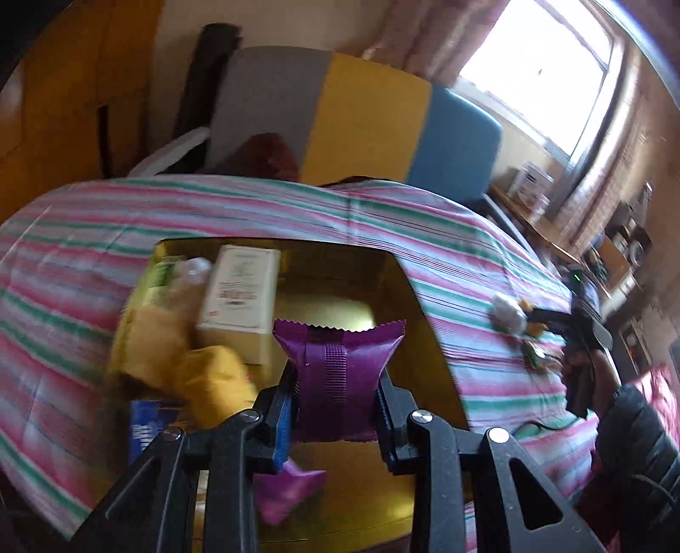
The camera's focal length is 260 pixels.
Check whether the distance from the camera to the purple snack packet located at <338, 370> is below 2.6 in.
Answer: Nope.
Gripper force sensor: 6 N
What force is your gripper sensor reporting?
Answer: 6 N
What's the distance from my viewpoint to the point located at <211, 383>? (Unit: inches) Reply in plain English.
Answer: 5.6 in.
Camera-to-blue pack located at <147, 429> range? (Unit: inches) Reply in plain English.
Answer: Approximately 5.2 in.
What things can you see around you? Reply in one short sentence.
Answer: I can see a wrapped packet in my gripper, an open box of items on a covered table, a chair, a window with curtains, and a person's hand holding a black device.
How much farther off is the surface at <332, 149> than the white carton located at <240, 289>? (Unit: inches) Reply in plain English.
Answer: Around 24.1 in deeper.
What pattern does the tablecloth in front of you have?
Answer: Multicoloured stripes
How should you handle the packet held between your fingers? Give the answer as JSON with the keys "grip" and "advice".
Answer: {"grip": "gentle", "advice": "Hold it just firmly enough not to slip, and avoid crushing the contents or tearing the wrapper."}
